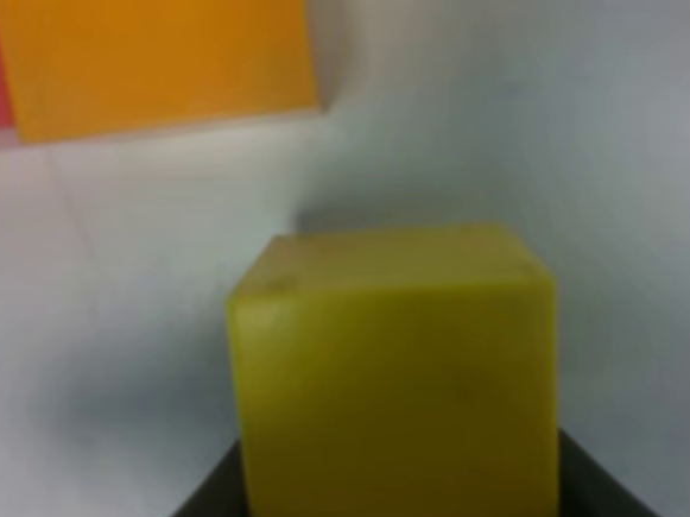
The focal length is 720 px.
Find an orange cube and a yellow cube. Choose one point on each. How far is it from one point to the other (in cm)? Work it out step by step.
Orange cube: pixel (165, 61), depth ≈ 9.9 cm
Yellow cube: pixel (396, 393), depth ≈ 8.8 cm
Gap across the image ≈ 5.3 cm
Depth gap = 9.9 − 8.8 = 1.1 cm
Distance = √(gap across the image² + depth gap²) = √(5.3² + 1.1²) = 5.4 cm
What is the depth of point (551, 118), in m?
0.140
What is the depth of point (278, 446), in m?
0.090
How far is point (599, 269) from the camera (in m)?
0.144
